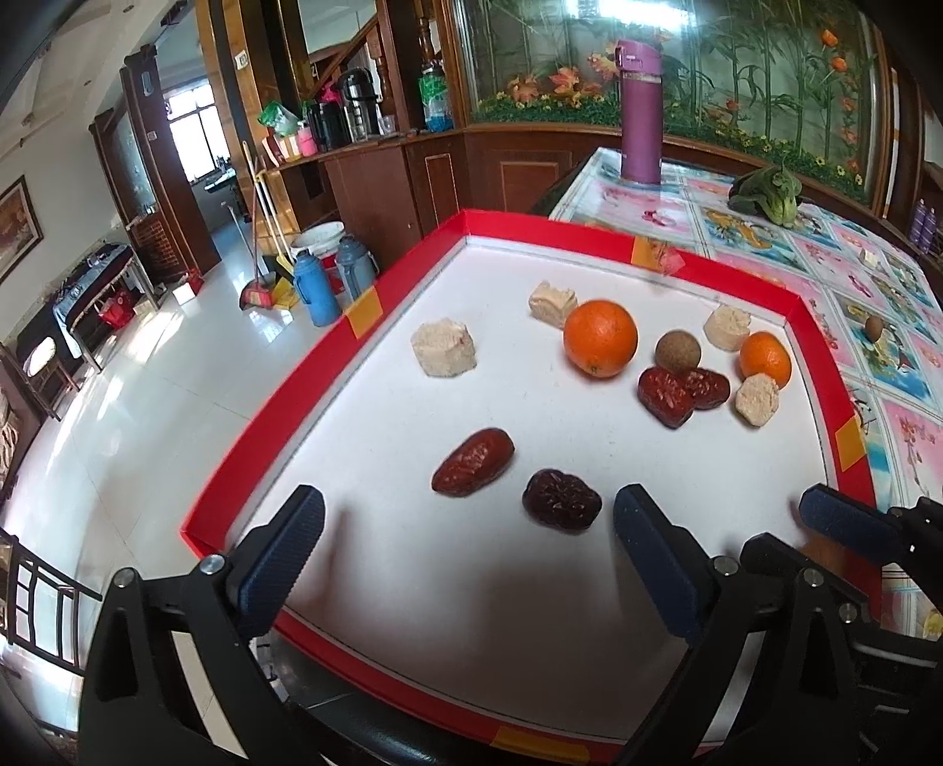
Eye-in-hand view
At its longest, the redder date at (486, 453) measures roughly 0.031 m.
The real width of the redder date at (486, 453) is roughly 0.017 m.
A straight line from the large orange at (600, 336) to the redder date at (486, 453) would be 0.067 m long.
